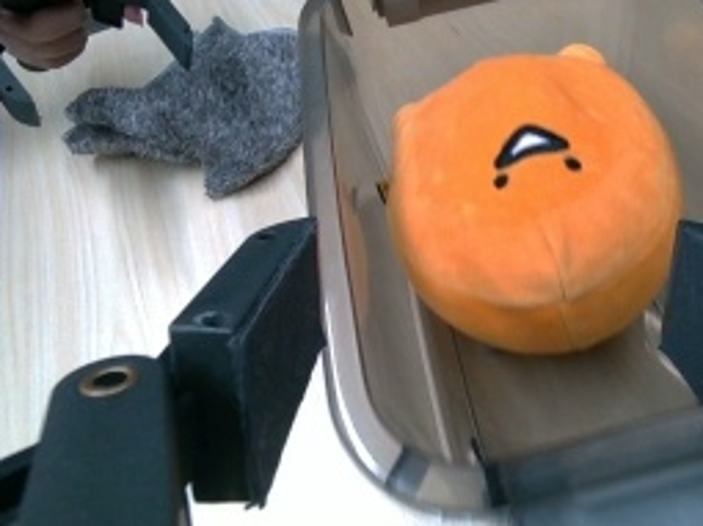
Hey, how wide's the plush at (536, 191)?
11.4 centimeters

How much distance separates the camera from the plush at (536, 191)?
20.7 centimeters

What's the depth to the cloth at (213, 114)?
37.8 centimeters

